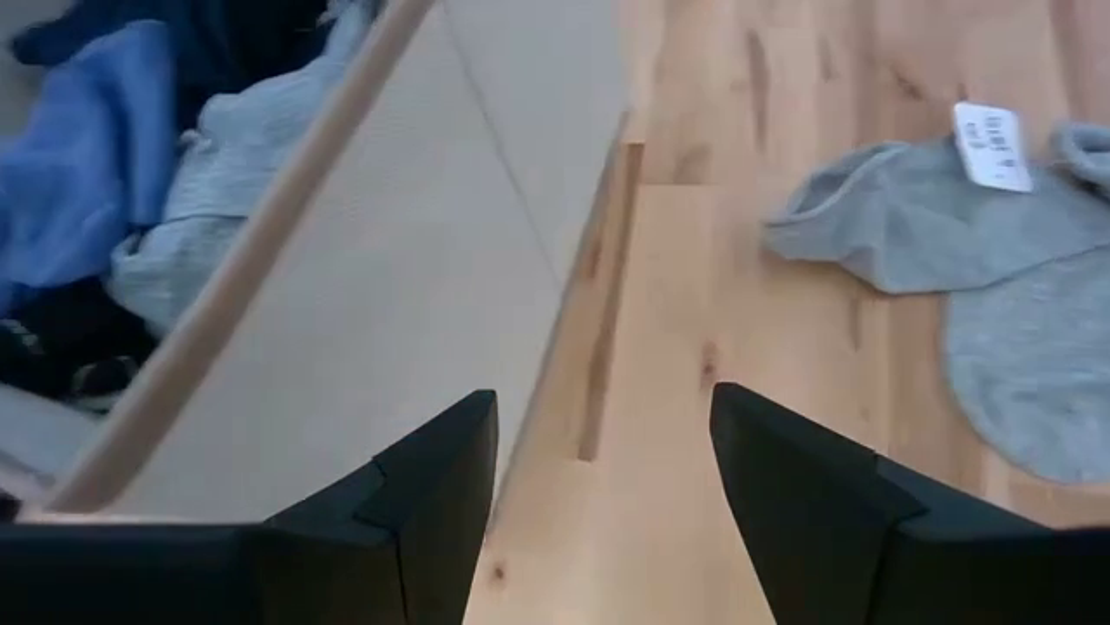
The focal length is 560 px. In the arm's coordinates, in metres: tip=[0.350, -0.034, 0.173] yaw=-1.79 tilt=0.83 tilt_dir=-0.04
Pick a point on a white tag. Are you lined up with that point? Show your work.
White tag: pixel (989, 127)
Going straight down, the gripper lands at: (658, 525)
Gap right in the image ≈ 0.185 m
Gap up in the image ≈ 0.182 m
Image right, in the arm's axes = (cos(yaw), sin(yaw)) = (cos(-1.79), sin(-1.79)) = (-0.217, -0.976)
Image up, in the arm's axes = (-sin(yaw), cos(yaw)) = (0.976, -0.217)
Move = gap right × image right + gap up × image up = 0.185 × (-0.217, -0.976) + 0.182 × (0.976, -0.217) = (0.137, -0.220) m
Goal = tip + move = (0.350, -0.034) + (0.137, -0.220) = (0.487, -0.254) m
Length of the move = √(0.137² + (-0.220)²) = 0.259 m
Lined up (within 0.02 m)? 0.259 ≥ 0.02, so no
